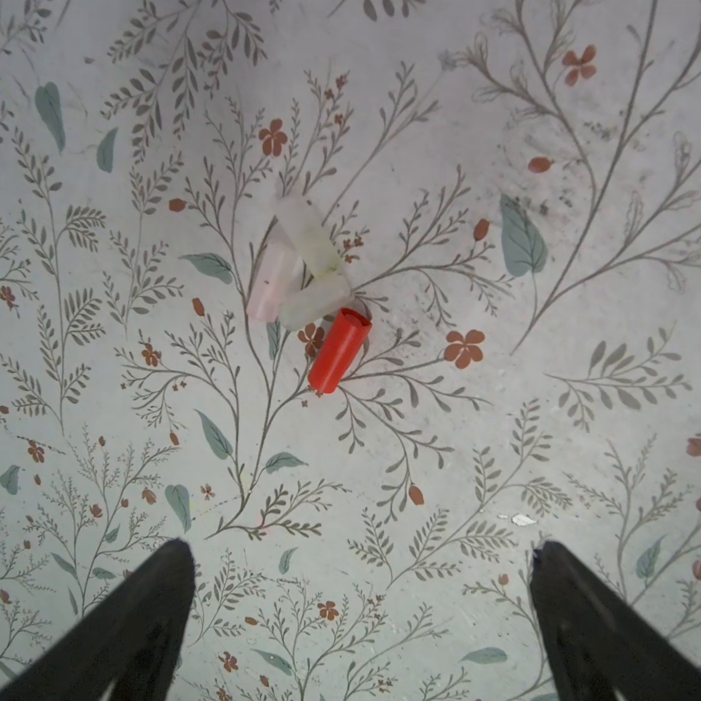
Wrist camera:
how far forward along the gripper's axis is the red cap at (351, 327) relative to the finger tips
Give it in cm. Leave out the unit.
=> 10.1
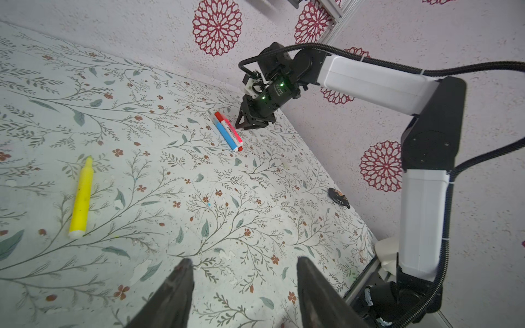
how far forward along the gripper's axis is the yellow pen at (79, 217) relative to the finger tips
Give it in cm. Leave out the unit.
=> 12.0
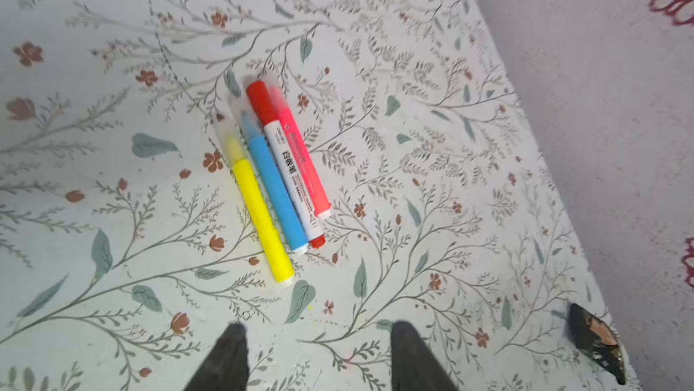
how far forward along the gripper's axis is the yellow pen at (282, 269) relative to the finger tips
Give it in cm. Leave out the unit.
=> 13.3
